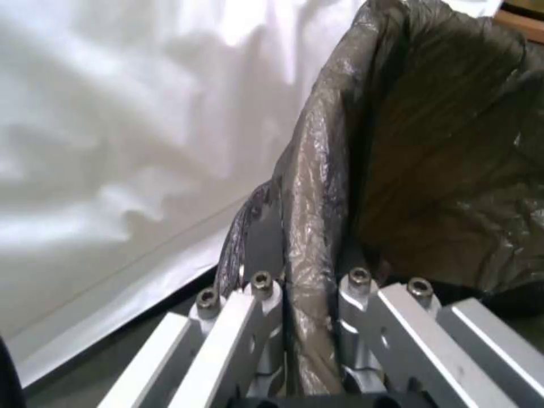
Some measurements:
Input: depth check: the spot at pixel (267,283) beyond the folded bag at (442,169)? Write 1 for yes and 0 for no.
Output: 0
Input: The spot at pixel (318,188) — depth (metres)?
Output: 0.108 m
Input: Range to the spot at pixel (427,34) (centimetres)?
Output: 13.9 cm
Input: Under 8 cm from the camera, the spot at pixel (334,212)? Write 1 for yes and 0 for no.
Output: 0
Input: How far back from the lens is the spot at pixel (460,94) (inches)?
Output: 6.4 in
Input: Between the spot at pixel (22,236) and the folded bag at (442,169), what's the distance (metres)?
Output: 0.273 m
